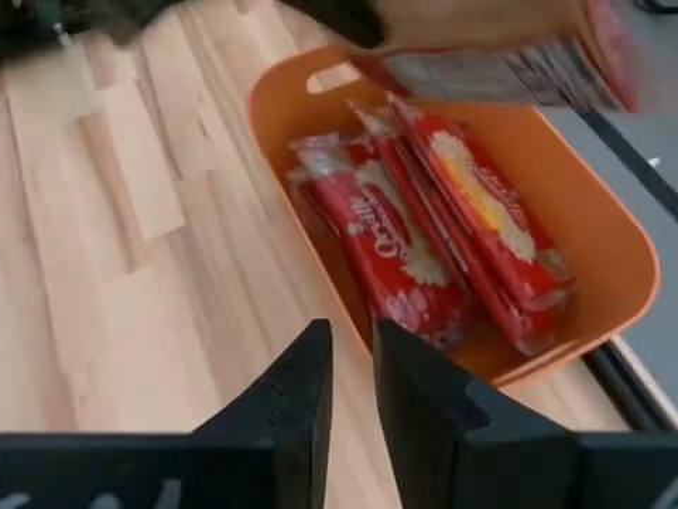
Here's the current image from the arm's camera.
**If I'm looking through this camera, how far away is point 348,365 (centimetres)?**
Its depth is about 38.2 centimetres.

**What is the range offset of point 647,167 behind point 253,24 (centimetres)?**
Around 94.0 centimetres, I think.

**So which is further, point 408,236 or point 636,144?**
Point 636,144.

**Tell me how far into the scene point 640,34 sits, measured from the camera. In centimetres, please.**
Roughly 173.3 centimetres.

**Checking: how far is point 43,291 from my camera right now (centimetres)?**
Somewhere near 39.6 centimetres.

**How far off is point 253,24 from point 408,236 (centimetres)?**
roughly 38.8 centimetres

